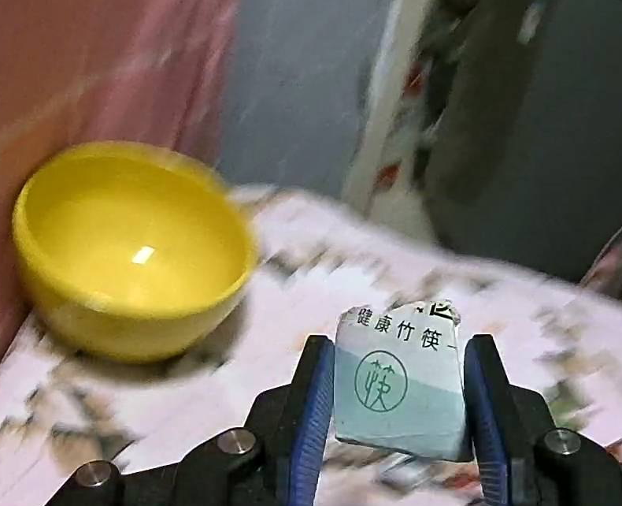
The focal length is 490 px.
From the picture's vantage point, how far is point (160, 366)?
256mm

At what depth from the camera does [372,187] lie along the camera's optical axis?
2.475 feet

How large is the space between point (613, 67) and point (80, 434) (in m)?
1.208

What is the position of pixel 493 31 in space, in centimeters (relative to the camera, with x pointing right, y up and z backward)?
(48.7, 61.2, -116.6)

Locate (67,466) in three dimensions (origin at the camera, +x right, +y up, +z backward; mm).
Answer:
(-115, -96, -186)

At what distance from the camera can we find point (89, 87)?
265mm

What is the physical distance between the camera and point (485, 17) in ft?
4.028

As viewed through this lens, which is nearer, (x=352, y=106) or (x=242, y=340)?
(x=242, y=340)

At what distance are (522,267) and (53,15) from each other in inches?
50.65

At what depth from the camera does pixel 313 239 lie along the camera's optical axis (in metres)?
0.356

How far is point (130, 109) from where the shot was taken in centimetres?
32.3

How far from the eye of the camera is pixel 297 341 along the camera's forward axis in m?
0.290

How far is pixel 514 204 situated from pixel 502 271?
2.772 ft

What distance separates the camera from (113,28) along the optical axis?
0.852ft

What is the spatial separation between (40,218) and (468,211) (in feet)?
3.717

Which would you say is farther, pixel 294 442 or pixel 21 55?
pixel 21 55

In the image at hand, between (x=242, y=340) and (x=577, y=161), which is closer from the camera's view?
(x=242, y=340)
